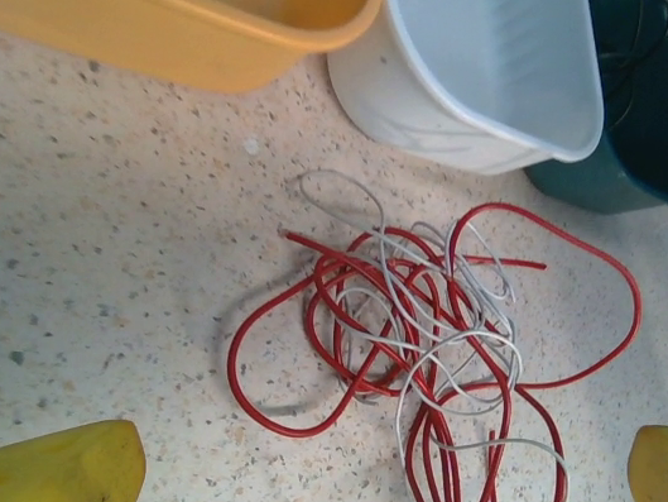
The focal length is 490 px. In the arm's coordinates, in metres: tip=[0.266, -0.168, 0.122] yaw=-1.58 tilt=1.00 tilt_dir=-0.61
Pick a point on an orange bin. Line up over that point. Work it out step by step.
Orange bin: pixel (224, 29)
Where the gripper would land: (180, 434)
Offset right in the image ≈ -0.024 m, ignoring height (the point only appears right of the landing spot because of the viewpoint)
Offset up in the image ≈ 0.116 m
Image right, in the arm's axes = (cos(yaw), sin(yaw)) = (cos(-1.58), sin(-1.58)) = (-0.009, -1.000)
Image up, in the arm's axes = (-sin(yaw), cos(yaw)) = (1.000, -0.009)
Move = offset right × image right + offset up × image up = -0.024 × (-0.009, -1.000) + 0.116 × (1.000, -0.009) = (0.116, 0.023) m
New position = tip + move = (0.266, -0.168) + (0.116, 0.023) = (0.382, -0.145) m
Distance to move = √(0.116² + 0.023²) = 0.118 m
Already lined up (within 0.02 m)? 0.118 ≥ 0.02, so no
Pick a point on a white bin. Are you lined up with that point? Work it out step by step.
White bin: pixel (471, 75)
Where the gripper would land: (180, 434)
Offset right in the image ≈ 0.155 m
Offset up in the image ≈ 0.220 m
Image right, in the arm's axes = (cos(yaw), sin(yaw)) = (cos(-1.58), sin(-1.58)) = (-0.009, -1.000)
Image up, in the arm's axes = (-sin(yaw), cos(yaw)) = (1.000, -0.009)
Move = offset right × image right + offset up × image up = 0.155 × (-0.009, -1.000) + 0.220 × (1.000, -0.009) = (0.219, -0.157) m
New position = tip + move = (0.266, -0.168) + (0.219, -0.157) = (0.485, -0.325) m
Distance to move = √(0.219² + (-0.157)²) = 0.269 m
Lined up (within 0.02 m)? 0.269 ≥ 0.02, so no
